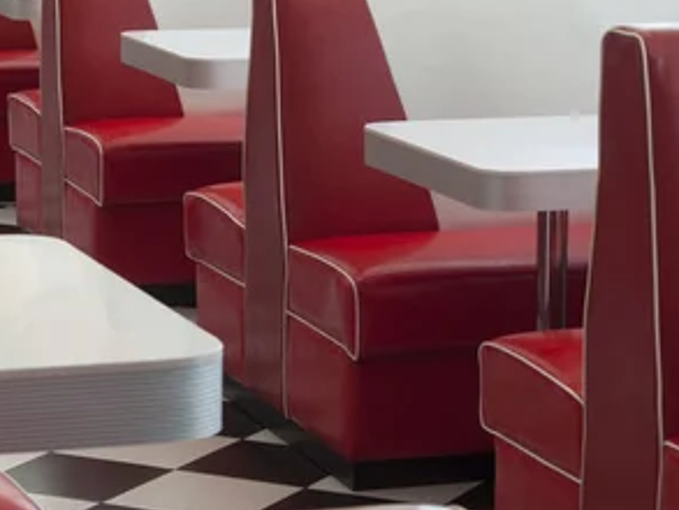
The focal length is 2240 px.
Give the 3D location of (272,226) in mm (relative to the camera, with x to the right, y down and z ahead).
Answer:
(-124, -54, 4140)

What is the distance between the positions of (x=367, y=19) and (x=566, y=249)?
0.71 m

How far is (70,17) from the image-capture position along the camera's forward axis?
524 cm

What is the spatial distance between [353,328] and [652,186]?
1072 mm

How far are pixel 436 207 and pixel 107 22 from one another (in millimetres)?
1451

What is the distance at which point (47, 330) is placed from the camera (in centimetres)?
188

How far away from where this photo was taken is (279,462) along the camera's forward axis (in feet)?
13.4

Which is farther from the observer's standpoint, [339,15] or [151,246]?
[151,246]

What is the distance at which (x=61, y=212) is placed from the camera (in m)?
5.49

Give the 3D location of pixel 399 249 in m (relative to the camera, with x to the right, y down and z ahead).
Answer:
(0.10, -0.01, 3.90)

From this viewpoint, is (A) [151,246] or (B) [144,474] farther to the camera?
(A) [151,246]

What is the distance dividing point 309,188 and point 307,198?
0.7 inches

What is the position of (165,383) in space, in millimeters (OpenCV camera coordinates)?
(-137, 101, 1768)

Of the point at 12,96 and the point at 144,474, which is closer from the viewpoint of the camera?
the point at 144,474

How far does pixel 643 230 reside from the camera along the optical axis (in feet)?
9.24

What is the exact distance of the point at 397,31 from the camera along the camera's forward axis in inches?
162

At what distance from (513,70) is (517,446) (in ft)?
3.68

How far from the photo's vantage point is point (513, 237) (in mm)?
3979

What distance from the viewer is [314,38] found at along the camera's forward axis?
405cm

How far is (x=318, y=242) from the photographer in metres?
4.03

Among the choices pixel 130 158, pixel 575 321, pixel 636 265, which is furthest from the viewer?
pixel 130 158

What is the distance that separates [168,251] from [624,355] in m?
2.46

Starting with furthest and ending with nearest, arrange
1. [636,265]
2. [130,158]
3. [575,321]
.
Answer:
[130,158]
[575,321]
[636,265]
